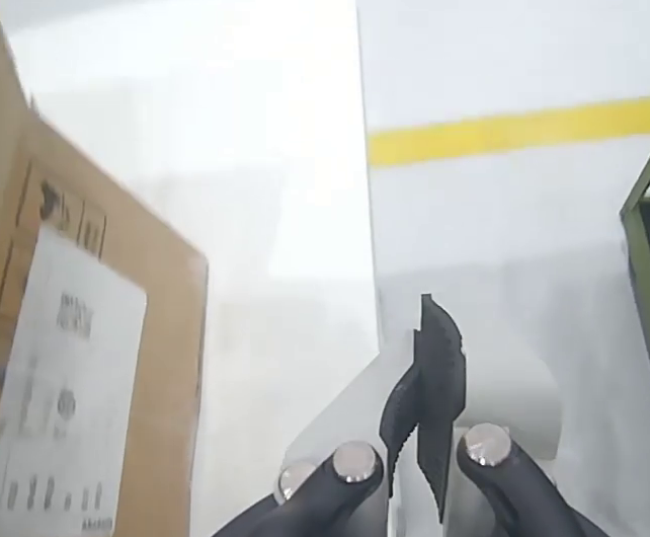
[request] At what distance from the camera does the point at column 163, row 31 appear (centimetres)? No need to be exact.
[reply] 50 centimetres.
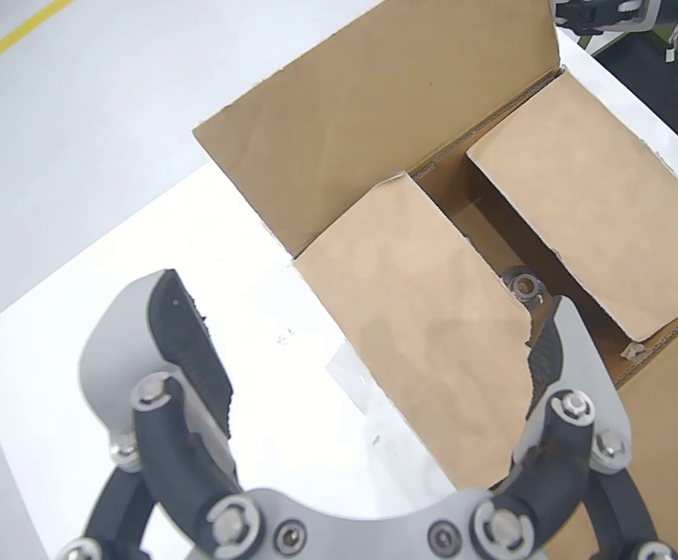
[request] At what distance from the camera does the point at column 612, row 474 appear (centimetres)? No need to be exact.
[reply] 7 centimetres.
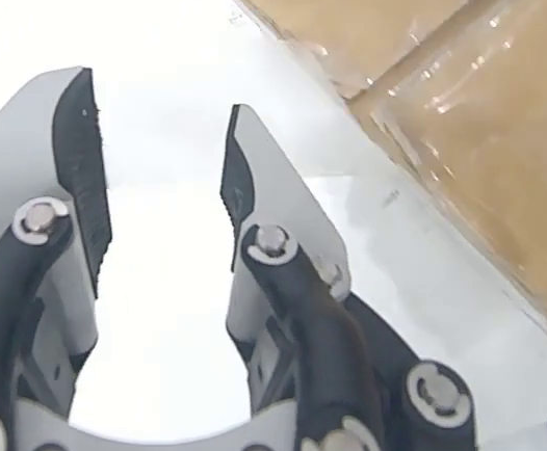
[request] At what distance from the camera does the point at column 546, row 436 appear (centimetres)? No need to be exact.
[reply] 65 centimetres.
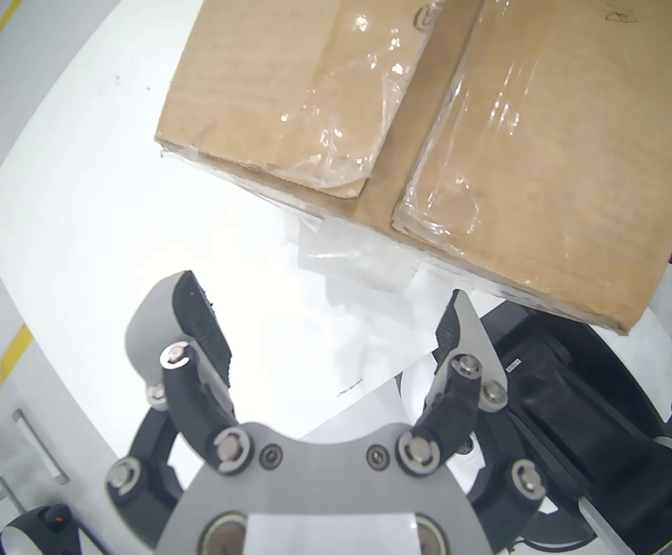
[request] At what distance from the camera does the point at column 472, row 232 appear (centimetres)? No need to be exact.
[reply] 10 centimetres.
